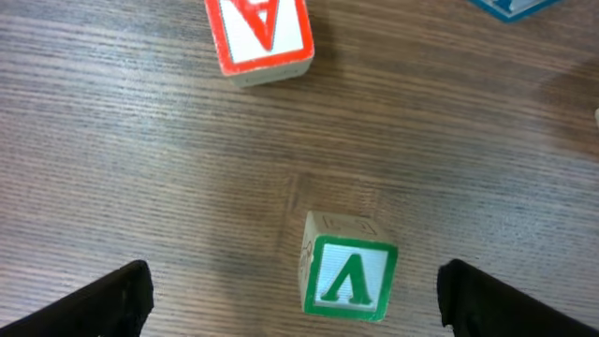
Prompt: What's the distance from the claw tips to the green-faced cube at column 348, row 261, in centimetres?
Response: 1.9

